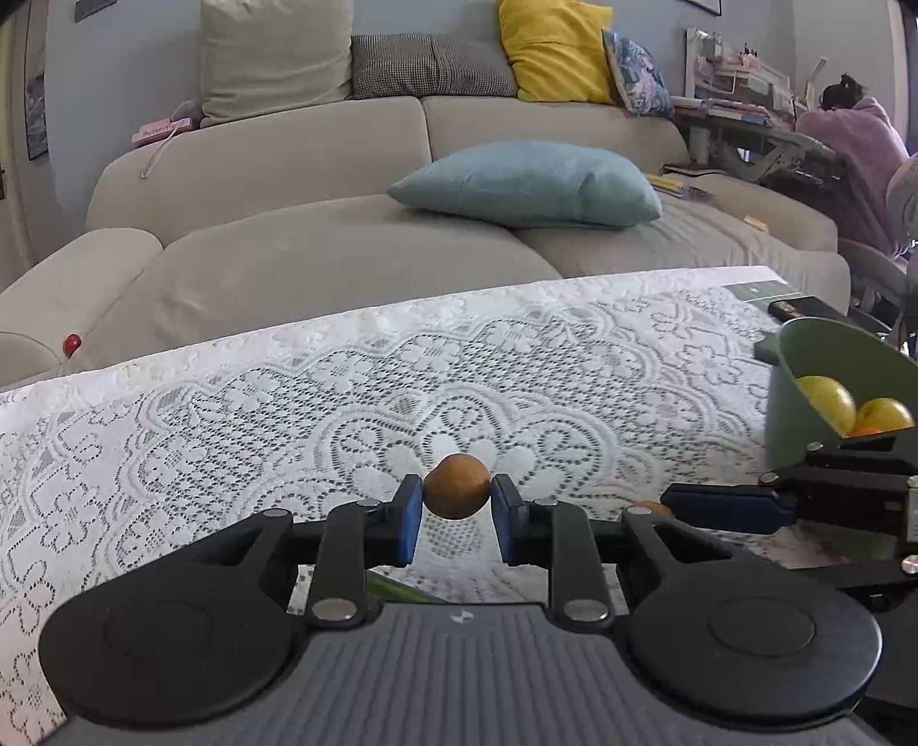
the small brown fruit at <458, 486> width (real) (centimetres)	2.6
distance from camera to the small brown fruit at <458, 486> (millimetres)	148
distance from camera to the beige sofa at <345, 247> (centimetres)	57.3
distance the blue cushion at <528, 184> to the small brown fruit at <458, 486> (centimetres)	60.1
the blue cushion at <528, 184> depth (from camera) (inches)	24.5
